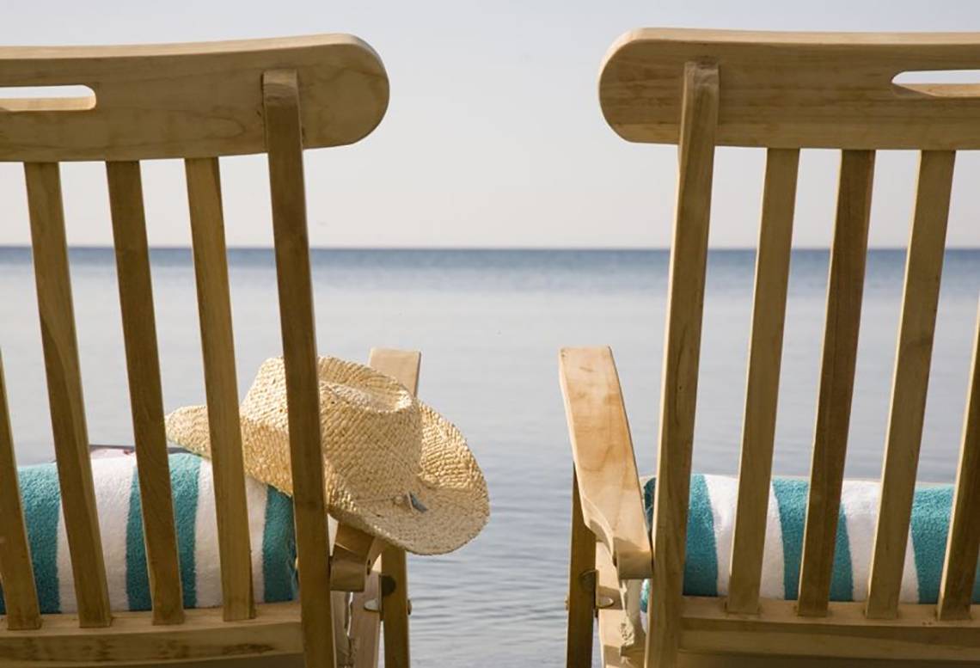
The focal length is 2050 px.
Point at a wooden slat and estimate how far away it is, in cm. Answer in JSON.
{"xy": [681, 360], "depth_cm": 190.1}
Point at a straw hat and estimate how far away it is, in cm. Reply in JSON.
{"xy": [364, 455], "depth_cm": 215.8}
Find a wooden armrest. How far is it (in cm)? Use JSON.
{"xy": [606, 458], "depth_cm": 208.8}
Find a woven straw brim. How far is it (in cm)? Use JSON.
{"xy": [358, 508], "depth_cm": 206.7}
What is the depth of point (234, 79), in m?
1.81
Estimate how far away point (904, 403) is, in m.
1.92
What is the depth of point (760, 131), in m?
1.83
